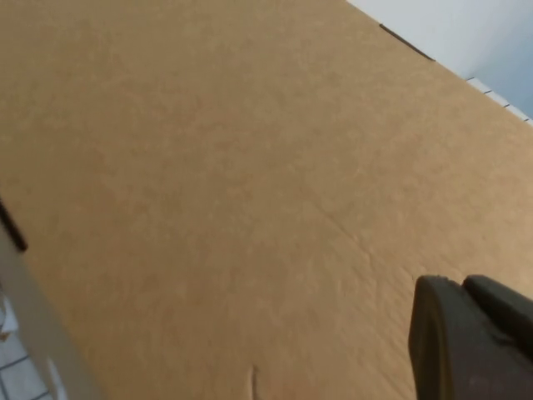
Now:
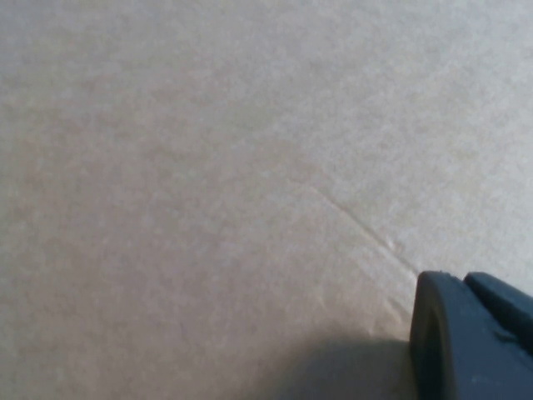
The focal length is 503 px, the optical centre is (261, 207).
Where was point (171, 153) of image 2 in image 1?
[222, 192]
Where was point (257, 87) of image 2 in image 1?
[278, 153]
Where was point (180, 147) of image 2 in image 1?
[228, 189]
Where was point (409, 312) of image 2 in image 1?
[366, 292]
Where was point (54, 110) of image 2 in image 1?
[152, 164]
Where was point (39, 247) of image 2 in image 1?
[146, 242]
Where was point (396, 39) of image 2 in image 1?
[374, 124]
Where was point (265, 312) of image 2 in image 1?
[277, 287]
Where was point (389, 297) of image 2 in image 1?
[354, 284]
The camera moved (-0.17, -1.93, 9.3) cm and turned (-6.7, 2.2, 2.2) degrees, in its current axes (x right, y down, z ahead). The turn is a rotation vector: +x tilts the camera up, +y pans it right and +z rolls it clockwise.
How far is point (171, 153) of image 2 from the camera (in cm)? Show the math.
Same point in image 1: (222, 192)
Lens distortion: small
Without the rotation = (222, 192) rotated by (6.7, -2.2, -2.2) degrees = (200, 134)
Parallax in x = 200 − 171 = 29 px
Pixels from centre = 200 − 261 = -61 px
Depth = (focal length × move right − pixels from centre × move ahead) ÷ parallax = (503 × (-0.17) − (-61) × 9.3) ÷ 29 = (-85.51 − (-567.3)) ÷ 29 = 481.79 ÷ 29 = 16.6 cm
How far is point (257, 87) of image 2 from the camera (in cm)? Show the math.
Same point in image 1: (278, 153)
Lens distortion: small
Without the rotation = (278, 153) rotated by (6.7, -2.2, -2.2) degrees = (256, 92)
Parallax in y = 92 − 87 = 5 px, too small to triangulate
Estimated depth ≈ 18.5 cm
